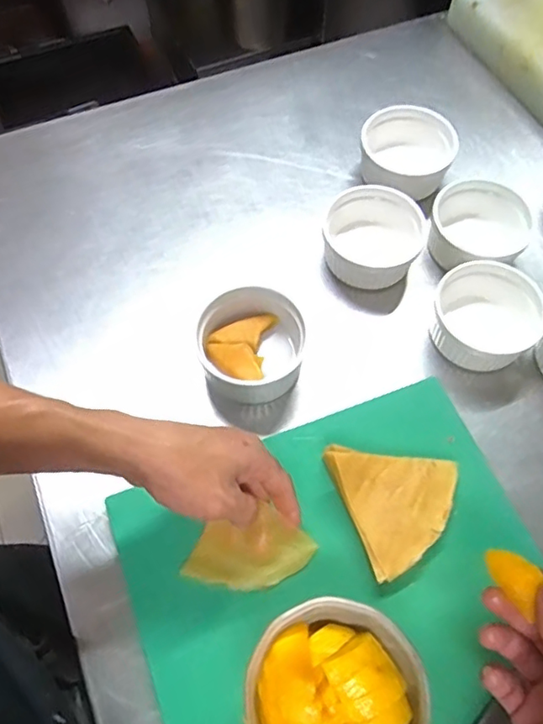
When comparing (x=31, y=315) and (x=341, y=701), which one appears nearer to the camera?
(x=341, y=701)

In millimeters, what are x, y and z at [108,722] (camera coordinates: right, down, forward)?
(-117, 260, 417)

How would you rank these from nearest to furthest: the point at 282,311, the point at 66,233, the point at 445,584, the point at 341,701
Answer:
the point at 341,701
the point at 445,584
the point at 282,311
the point at 66,233

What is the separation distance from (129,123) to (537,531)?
2.030 feet

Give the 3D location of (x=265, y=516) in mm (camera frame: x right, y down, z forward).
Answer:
(-5, 117, 439)

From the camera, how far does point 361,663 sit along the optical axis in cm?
36.4

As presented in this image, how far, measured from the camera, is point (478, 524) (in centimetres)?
46.4

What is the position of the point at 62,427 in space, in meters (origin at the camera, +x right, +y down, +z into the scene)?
(-0.123, 0.038, 0.341)

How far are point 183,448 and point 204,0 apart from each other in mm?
1535

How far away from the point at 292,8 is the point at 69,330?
1.115 metres

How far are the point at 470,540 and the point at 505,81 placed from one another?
58.8cm

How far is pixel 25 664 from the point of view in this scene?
0.342 meters

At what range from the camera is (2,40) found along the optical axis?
1.478 metres

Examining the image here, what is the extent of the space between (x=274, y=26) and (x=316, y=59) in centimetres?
73.2

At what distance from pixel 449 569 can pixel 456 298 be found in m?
0.255

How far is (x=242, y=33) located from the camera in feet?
4.588

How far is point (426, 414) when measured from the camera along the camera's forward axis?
51.4cm

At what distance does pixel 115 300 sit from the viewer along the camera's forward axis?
0.586 m

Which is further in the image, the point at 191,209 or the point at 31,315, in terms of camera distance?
the point at 191,209

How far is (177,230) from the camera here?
0.628 metres

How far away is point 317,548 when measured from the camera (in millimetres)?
455

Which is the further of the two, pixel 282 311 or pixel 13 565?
pixel 13 565

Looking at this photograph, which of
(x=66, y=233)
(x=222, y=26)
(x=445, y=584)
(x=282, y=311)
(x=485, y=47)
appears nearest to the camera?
(x=445, y=584)
